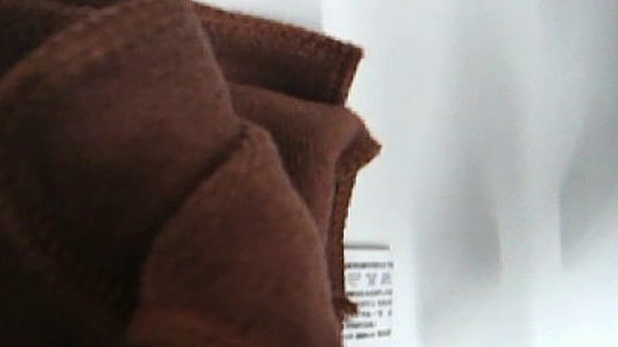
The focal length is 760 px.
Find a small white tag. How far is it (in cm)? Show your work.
Location: (367, 261)
Endpoints: (368, 245), (368, 338)
Size in the image = 338 − 245 = 93 px
Real size ≈ 2.6 cm
Distance = focal length × real size ÷ size in the image = 760 × 2.6 ÷ 93 = 21.2 cm
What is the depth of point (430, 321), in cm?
22.2
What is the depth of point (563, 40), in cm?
24.1
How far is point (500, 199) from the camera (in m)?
0.232
